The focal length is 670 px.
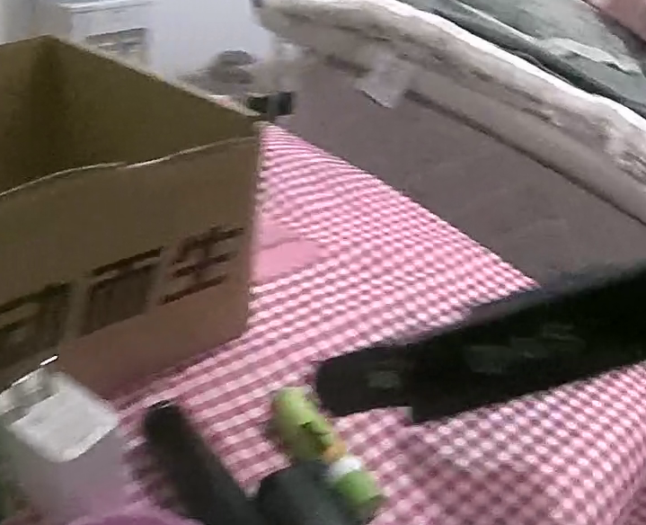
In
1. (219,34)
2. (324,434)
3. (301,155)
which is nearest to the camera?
(324,434)

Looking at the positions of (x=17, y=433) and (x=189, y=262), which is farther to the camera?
(x=189, y=262)

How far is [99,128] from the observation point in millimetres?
376

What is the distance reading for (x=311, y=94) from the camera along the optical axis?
34.41 inches

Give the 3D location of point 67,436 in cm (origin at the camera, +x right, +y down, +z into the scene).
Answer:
(-8.2, 5.5, 20.1)

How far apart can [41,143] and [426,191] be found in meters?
0.477

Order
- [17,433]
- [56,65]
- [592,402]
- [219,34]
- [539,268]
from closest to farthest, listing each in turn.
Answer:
[17,433], [592,402], [56,65], [539,268], [219,34]

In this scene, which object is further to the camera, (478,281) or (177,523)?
(478,281)

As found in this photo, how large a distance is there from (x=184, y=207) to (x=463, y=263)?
0.704 feet

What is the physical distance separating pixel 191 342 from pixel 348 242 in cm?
14.9

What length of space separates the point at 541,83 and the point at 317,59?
1.016 feet

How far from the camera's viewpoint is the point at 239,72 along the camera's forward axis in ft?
7.104

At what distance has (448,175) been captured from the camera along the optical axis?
2.455 ft

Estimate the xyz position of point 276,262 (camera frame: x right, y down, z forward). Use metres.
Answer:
(-0.027, 0.000, 0.395)

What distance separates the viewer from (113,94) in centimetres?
35.5

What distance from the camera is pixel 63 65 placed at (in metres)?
0.389

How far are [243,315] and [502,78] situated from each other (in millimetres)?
449

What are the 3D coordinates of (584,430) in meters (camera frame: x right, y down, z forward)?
(0.130, 0.076, 0.304)

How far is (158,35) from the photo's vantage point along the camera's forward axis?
2008 mm

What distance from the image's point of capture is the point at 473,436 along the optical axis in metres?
0.292

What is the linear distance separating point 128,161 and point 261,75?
194.7 cm

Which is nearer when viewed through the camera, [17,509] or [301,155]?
[17,509]

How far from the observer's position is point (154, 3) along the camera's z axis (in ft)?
5.783
